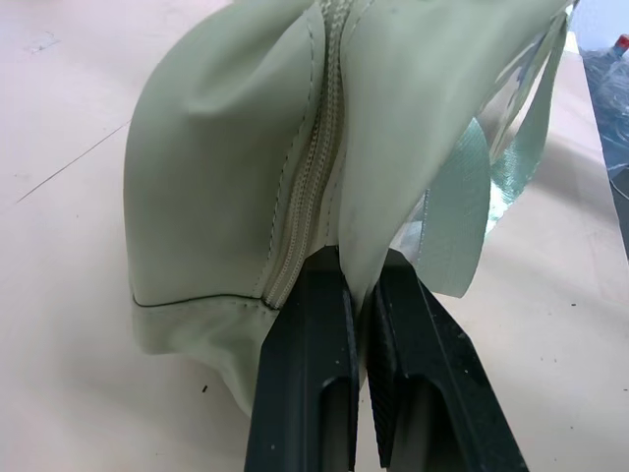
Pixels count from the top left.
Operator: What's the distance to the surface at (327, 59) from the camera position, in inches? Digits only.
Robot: 3.3
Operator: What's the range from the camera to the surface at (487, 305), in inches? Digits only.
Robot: 9.3
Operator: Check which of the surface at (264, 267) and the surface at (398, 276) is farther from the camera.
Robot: surface at (264, 267)
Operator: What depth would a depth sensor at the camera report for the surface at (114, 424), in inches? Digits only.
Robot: 6.3
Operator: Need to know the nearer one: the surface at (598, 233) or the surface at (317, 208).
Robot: surface at (317, 208)
